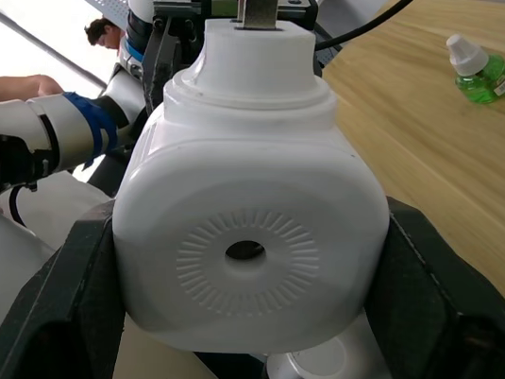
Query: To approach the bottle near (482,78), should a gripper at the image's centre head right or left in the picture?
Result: right
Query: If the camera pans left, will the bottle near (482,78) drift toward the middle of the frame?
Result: no
